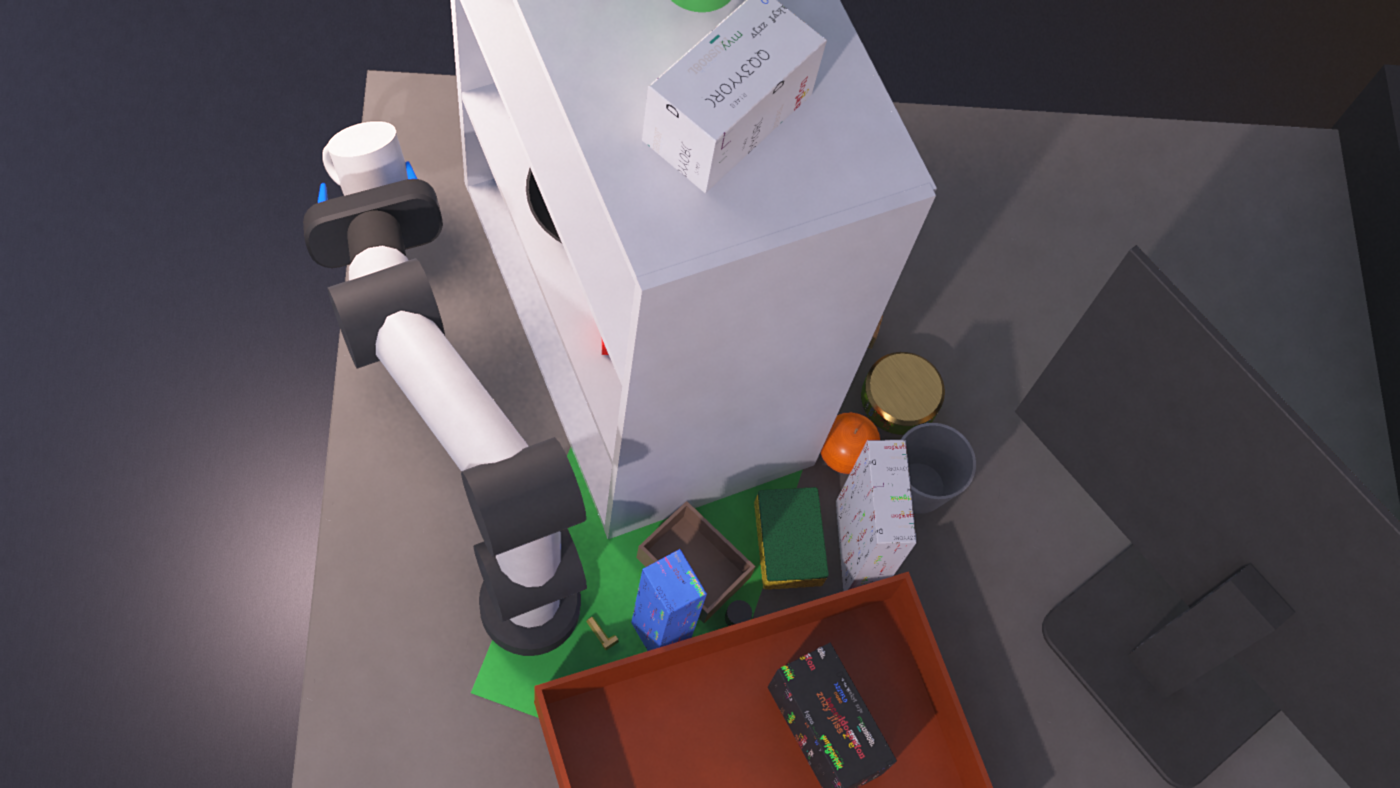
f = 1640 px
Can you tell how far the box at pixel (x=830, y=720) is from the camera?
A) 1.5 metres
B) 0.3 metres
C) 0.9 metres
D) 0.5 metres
A) 1.5 metres
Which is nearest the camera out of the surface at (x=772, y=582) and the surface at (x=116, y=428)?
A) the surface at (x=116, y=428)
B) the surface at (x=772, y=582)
B) the surface at (x=772, y=582)
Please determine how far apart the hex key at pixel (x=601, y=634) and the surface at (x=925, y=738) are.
0.3 metres
